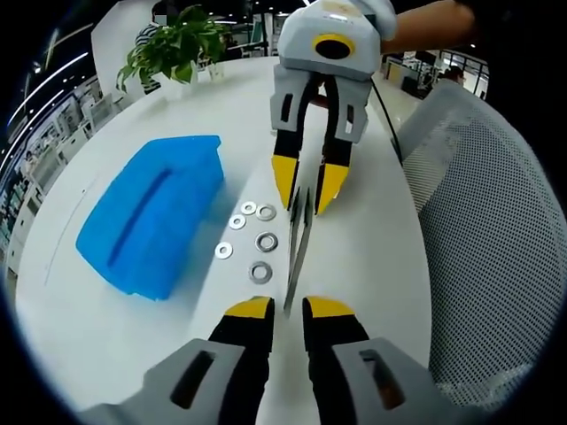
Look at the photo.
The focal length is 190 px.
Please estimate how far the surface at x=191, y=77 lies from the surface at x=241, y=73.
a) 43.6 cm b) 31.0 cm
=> b
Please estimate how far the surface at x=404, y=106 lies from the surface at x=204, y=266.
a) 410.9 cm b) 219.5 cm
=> a
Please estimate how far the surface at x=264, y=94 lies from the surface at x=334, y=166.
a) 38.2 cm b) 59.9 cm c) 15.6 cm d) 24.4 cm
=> a
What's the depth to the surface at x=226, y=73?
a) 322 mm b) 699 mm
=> b
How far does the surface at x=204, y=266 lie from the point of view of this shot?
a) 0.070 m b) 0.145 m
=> b
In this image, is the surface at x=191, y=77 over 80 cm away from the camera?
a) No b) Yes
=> a
